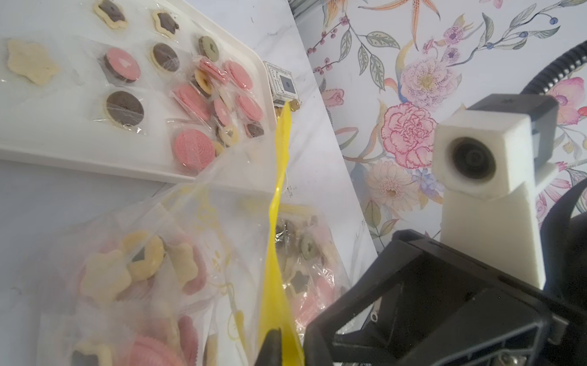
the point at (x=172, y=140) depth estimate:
29.5 centimetres
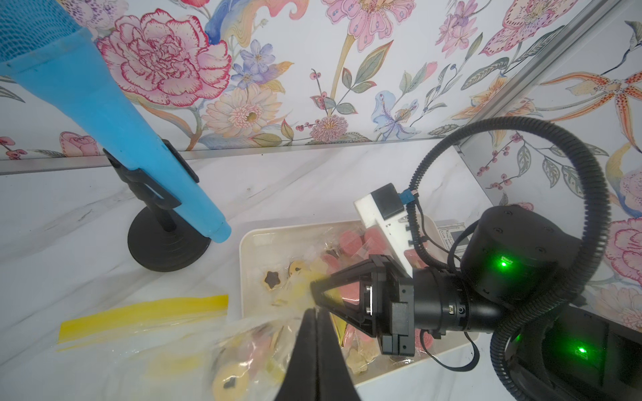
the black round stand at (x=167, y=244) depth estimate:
32.7 centimetres
